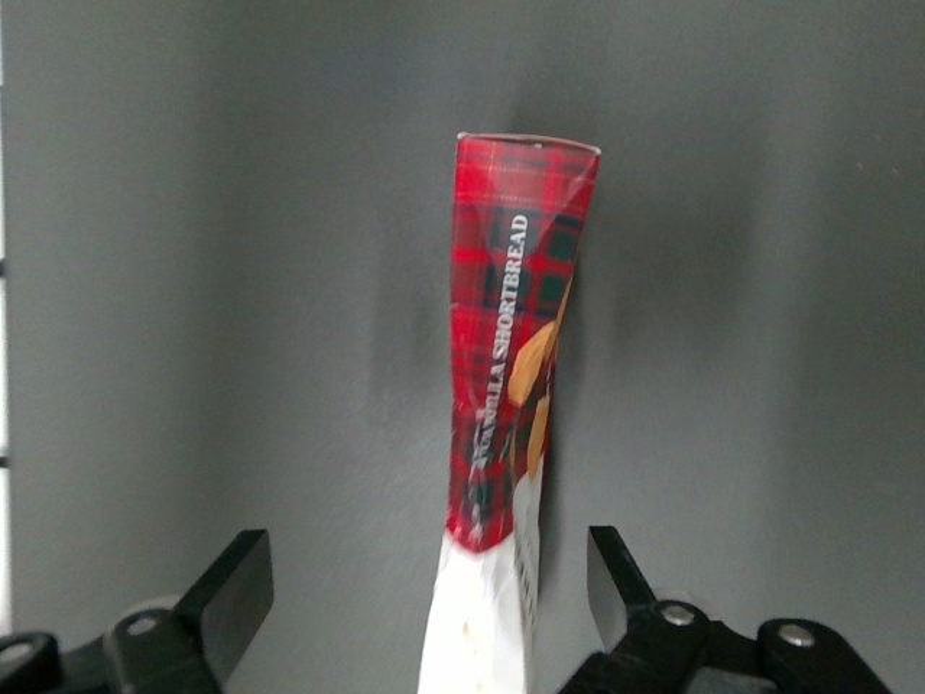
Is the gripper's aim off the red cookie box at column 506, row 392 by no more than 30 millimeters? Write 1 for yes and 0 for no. 0
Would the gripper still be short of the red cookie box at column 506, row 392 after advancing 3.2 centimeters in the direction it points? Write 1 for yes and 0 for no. 0
